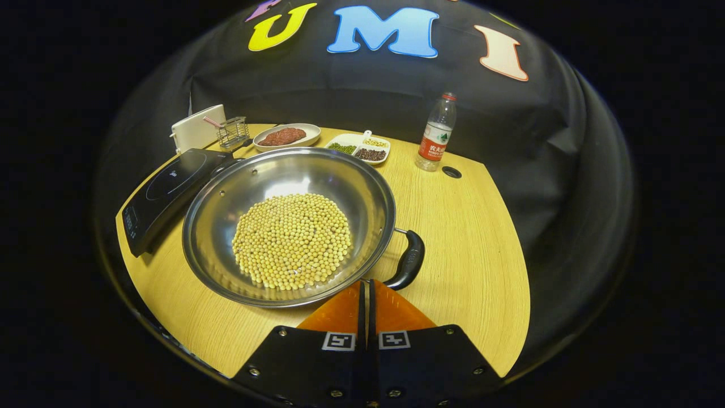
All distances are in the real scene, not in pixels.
1. How far are the point at (261, 103) and the point at (222, 157) from each other? Round it.
47 centimeters
2. How far are the point at (245, 166) and the point at (403, 108) from each other? Round it.
48 centimeters
3. How far are the point at (247, 256) and the point at (211, 184) from each other? Round it.
14 centimeters
4. From where the camera sits, does the point at (263, 88) lie nearer than the point at (247, 256)?
No
